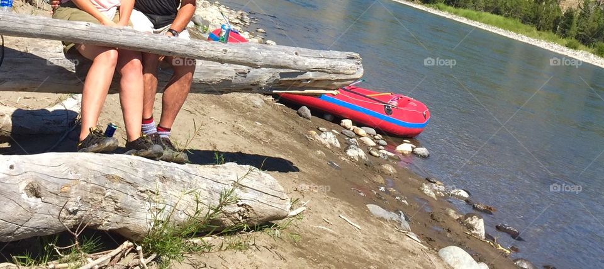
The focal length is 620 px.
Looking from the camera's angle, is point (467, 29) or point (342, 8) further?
point (467, 29)

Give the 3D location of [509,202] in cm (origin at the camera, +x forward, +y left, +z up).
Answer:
(1012, -340, -111)

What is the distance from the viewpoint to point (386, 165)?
9.53 meters

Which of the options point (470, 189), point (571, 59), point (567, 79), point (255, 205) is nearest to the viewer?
point (255, 205)

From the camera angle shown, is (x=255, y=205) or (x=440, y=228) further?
(x=440, y=228)

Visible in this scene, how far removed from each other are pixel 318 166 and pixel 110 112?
2.71m

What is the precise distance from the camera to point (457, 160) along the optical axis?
38.0 feet

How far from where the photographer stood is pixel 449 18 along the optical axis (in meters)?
49.2

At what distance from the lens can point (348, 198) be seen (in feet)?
22.6

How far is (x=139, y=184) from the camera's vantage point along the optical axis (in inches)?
152

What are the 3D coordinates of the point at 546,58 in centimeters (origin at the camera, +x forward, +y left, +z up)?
(3609, -1429, 441)

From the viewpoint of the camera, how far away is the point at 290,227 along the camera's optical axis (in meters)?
5.12

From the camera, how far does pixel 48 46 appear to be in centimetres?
463

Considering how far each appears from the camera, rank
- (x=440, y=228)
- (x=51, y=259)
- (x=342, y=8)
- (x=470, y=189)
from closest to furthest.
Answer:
(x=51, y=259), (x=440, y=228), (x=470, y=189), (x=342, y=8)

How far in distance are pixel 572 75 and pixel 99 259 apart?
3003cm

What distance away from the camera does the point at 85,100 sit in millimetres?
4137

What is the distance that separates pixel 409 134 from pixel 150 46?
331 inches

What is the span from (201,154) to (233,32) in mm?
6644

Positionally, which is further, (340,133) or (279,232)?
(340,133)

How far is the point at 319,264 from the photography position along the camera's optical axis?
187 inches

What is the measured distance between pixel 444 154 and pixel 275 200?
7.63 meters

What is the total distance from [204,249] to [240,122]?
3628 millimetres

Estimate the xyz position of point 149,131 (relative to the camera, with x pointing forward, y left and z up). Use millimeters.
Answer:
(4719, 1166, 24)
